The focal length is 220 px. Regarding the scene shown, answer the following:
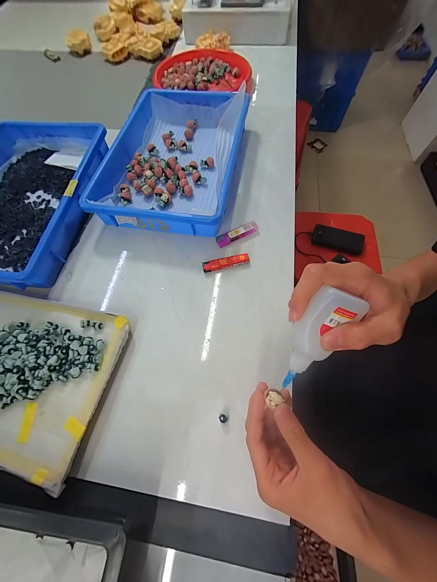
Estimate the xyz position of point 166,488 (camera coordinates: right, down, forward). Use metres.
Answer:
(-0.061, 0.231, 0.257)

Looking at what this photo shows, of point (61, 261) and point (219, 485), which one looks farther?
point (61, 261)

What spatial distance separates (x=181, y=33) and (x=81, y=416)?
1.131m

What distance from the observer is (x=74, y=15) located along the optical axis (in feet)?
2.726

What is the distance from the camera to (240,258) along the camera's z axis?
0.370m

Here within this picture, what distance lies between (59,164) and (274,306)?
1.722 ft

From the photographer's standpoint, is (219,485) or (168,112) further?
(168,112)

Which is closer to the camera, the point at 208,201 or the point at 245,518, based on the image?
the point at 245,518

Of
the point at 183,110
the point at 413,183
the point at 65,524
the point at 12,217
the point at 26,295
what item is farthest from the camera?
the point at 413,183

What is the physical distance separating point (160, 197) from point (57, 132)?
0.292 meters

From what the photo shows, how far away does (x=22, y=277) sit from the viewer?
0.319 m

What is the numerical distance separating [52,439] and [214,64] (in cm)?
93.9

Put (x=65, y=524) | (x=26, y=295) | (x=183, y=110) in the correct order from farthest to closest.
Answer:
1. (x=183, y=110)
2. (x=26, y=295)
3. (x=65, y=524)

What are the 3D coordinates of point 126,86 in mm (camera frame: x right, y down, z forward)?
(-326, -725, 781)

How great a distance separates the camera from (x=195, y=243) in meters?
0.398

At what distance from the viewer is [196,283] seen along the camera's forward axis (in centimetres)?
36.8

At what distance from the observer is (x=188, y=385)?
30.0 centimetres

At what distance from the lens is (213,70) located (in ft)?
2.105

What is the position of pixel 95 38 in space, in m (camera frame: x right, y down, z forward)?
(-0.427, -0.880, 0.767)

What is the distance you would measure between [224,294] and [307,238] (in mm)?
520

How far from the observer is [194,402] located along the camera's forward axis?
0.292 m

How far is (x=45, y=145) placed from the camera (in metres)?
0.498

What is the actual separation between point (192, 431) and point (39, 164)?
1.963 ft
